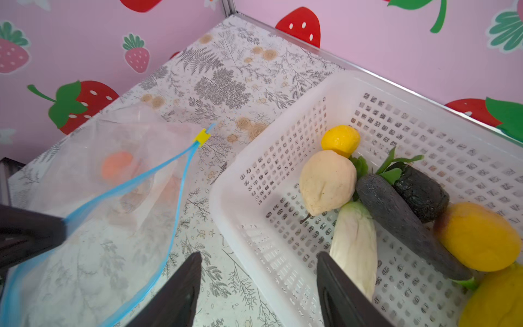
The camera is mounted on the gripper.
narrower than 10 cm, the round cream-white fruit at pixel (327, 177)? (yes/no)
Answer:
Yes.
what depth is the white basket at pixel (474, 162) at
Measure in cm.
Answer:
20.4
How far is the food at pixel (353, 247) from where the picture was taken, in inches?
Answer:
8.5
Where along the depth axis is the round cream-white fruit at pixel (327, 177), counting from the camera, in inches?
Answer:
9.2
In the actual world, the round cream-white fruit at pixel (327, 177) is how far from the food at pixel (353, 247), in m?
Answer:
0.081
